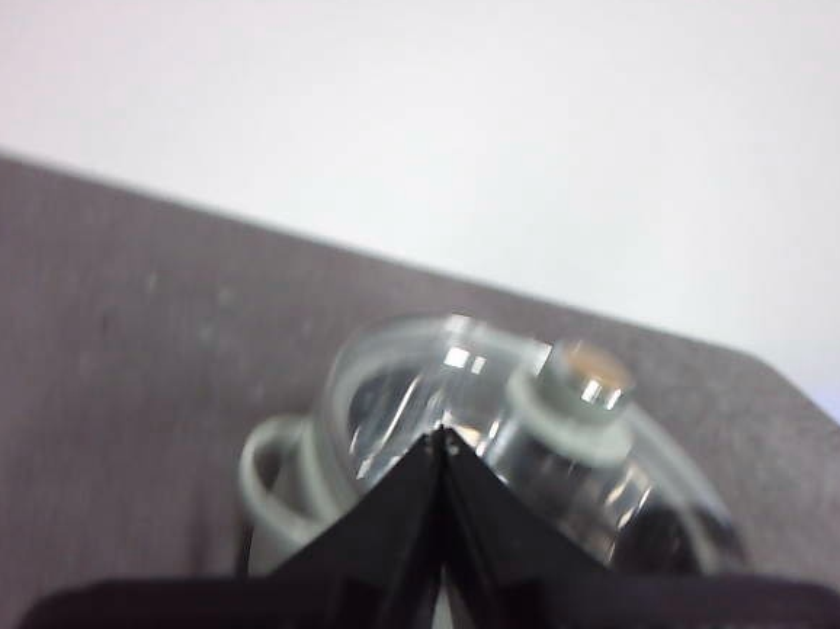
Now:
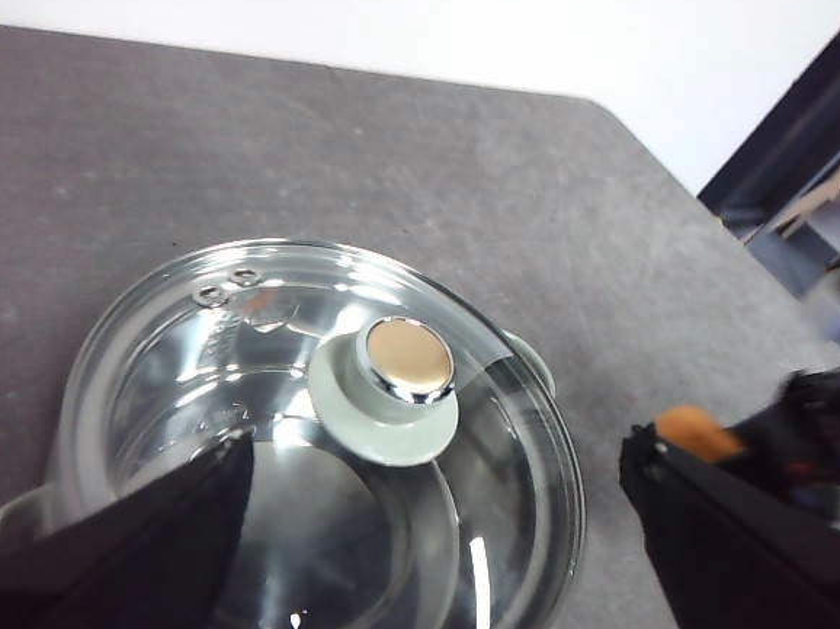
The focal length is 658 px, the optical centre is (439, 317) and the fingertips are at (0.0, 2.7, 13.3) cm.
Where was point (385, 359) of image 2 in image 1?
[578, 368]
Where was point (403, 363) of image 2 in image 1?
[593, 368]
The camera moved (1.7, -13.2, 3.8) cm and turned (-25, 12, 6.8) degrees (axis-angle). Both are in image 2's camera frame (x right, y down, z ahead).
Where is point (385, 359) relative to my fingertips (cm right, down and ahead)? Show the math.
In image 1: (578, 368)
Lens distortion: small
Without the rotation = (578, 368) rotated by (25, -12, -6.8) degrees = (428, 62)
Shift in y = 62 − 359 = -297 px
Pixels from centre = 62 − 317 = -255 px
Depth = (focal length × move down − pixels from centre × move ahead) / shift = (658 × (-13.2) − (-255) × 3.8) / (-297) = (-8685.6 − (-969)) / (-297) = -7716.6 / (-297) = 26.0 cm
Right of the camera = (x − centre x) × depth / focal length = (385 − 439) × 26.0 / 658 = -2.1 cm
Down from the camera = (y − centre y) × depth / focal length = (359 − 317) × 26.0 / 658 = 1.7 cm
From the fingertips = (right, down, depth) − fingertips = (-2.1, 1.7, 26.0) − (0.0, 2.7, 13.3) = (-2.1, -1.0, 12.7) cm
Between the fingers? no
